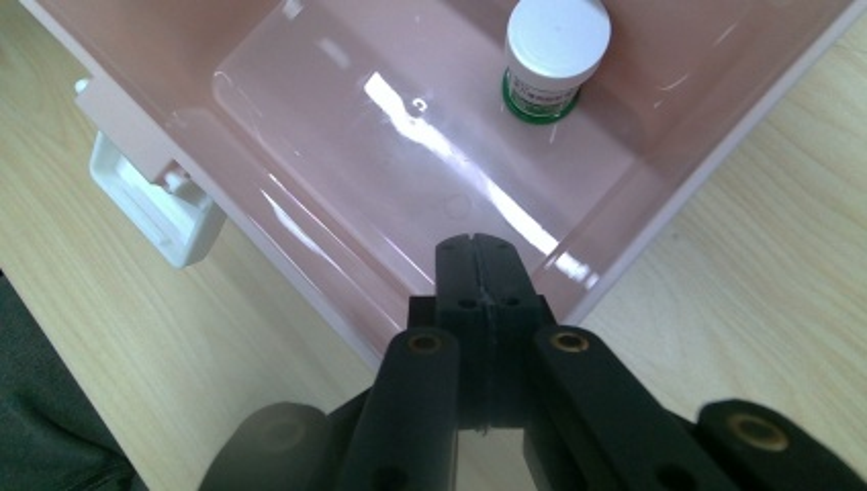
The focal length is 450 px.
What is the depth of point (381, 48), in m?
0.241
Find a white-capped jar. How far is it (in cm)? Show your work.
Pixel: (559, 33)
Edges: (508, 61), (598, 61)
Apparent size = 598 - 508 = 90 px
Physical size ≈ 3.5 cm
Depth = focal length * physical size / apparent size = 450 * 3.5 / 90 = 17.5 cm
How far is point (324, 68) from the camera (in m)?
0.243
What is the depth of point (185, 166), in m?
0.106
